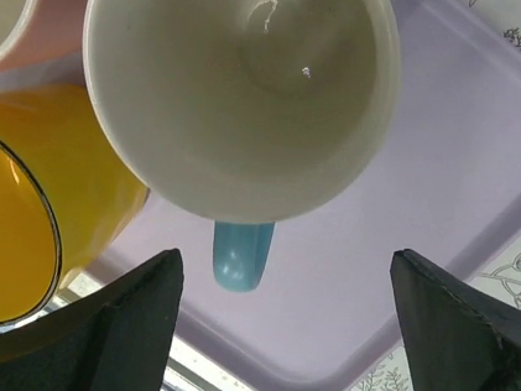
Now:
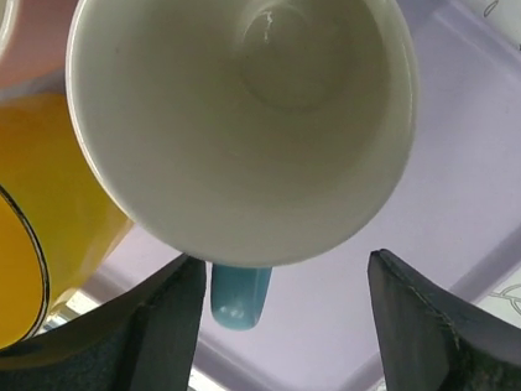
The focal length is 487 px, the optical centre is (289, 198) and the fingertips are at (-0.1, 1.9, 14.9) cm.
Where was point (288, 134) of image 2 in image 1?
[286, 114]
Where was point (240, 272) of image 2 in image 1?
[240, 232]
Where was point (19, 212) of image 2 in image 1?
[37, 186]
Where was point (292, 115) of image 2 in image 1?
[290, 99]
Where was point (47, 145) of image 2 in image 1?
[62, 128]
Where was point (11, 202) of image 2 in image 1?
[30, 176]
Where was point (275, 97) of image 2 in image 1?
[274, 83]
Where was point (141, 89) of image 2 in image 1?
[151, 66]
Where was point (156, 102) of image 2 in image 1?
[164, 79]
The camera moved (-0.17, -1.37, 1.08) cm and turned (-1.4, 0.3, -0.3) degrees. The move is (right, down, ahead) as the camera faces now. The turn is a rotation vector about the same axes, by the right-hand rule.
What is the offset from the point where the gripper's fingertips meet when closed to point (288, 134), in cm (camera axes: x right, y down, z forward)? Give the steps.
Same point in image 1: (286, 114)
Lens distortion: small
Without the rotation = (286, 114) rotated by (1.4, -0.3, 0.3) degrees = (284, 102)
Parallax in y = 102 - 134 = -32 px
Pixels from centre = 102 - 198 = -96 px
Depth = (focal length * move down - pixels from centre * move ahead) / parallax = (487 * (-1.37) - (-96) * 1.08) / (-32) = (-667.19 - (-103.68)) / (-32) = -563.51 / (-32) = 17.6 cm
Right of the camera = (x - centre x) * depth / focal length = (288 - 289) * 17.6 / 487 = 0.0 cm
Down from the camera = (y - centre y) * depth / focal length = (134 - 198) * 17.6 / 487 = -2.3 cm
From the fingertips = (right, down, depth) - fingertips = (0.0, -2.3, 17.6) - (-0.1, 1.9, 14.9) = (0.1, -4.2, 2.7) cm
Would closing now pinch that exact spot? no
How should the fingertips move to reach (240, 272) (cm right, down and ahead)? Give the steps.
Same point in image 1: (240, 232)
Lens distortion: small
Without the rotation = (240, 232) rotated by (1.4, -0.3, 0.3) degrees = (237, 220)
Parallax in y = 220 - 272 = -52 px
Pixels from centre = 220 - 198 = 22 px
Depth = (focal length * move down - pixels from centre * move ahead) / parallax = (487 * (-1.37) - 22 * 1.08) / (-52) = (-667.19 - 23.76) / (-52) = -690.95 / (-52) = 13.3 cm
Right of the camera = (x - centre x) * depth / focal length = (240 - 289) * 13.3 / 487 = -1.3 cm
Down from the camera = (y - centre y) * depth / focal length = (272 - 198) * 13.3 / 487 = 2.0 cm
From the fingertips = (right, down, depth) - fingertips = (-1.3, 2.0, 13.3) - (-0.1, 1.9, 14.9) = (-1.2, 0.1, -1.6) cm
Would closing now pinch that exact spot? maybe
